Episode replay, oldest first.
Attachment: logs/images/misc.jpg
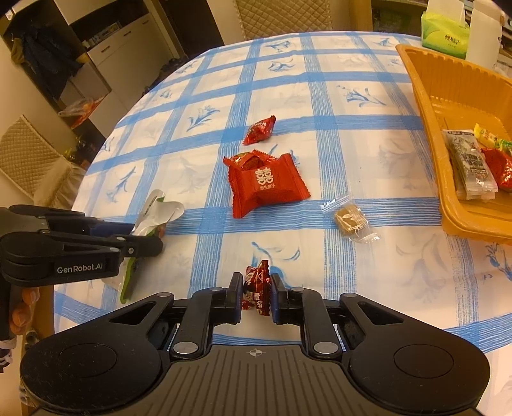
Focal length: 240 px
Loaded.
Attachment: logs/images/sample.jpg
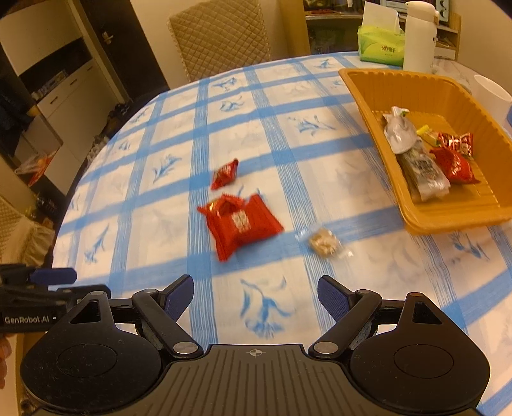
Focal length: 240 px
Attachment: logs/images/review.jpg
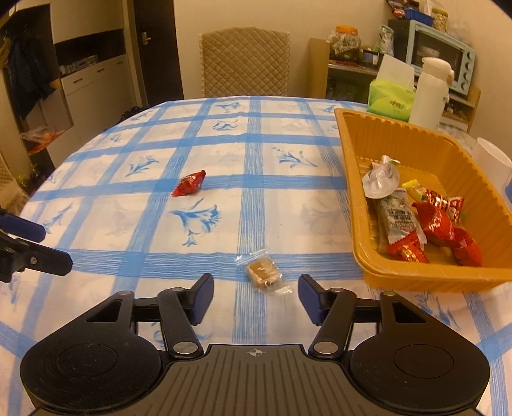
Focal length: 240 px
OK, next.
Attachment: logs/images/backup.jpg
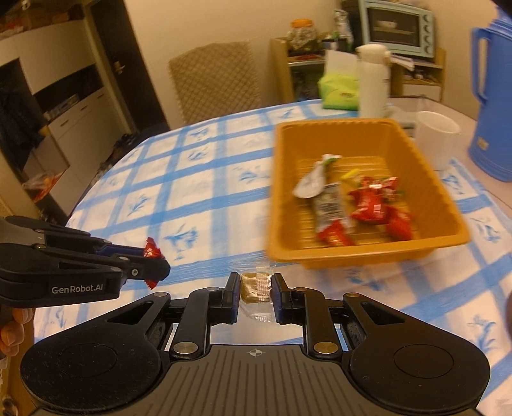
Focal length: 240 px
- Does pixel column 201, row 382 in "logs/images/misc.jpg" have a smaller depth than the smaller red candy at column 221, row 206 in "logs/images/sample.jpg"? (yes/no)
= yes
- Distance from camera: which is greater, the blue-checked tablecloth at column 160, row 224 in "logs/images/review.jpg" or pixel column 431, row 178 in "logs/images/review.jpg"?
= pixel column 431, row 178 in "logs/images/review.jpg"
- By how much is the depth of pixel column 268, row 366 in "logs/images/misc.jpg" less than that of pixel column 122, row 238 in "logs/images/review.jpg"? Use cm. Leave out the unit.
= 17.4
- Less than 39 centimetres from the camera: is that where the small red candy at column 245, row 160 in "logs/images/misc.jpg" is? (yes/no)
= yes
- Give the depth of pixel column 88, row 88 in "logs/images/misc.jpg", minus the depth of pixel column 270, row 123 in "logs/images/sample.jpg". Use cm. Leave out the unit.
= 119.7
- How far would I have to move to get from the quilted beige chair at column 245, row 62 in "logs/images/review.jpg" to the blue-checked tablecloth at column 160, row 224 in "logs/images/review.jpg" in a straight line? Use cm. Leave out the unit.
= 104.6
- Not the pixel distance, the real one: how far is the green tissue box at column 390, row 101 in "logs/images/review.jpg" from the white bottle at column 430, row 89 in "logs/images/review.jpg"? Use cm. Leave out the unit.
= 12.2
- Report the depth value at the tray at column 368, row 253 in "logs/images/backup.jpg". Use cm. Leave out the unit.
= 19.0
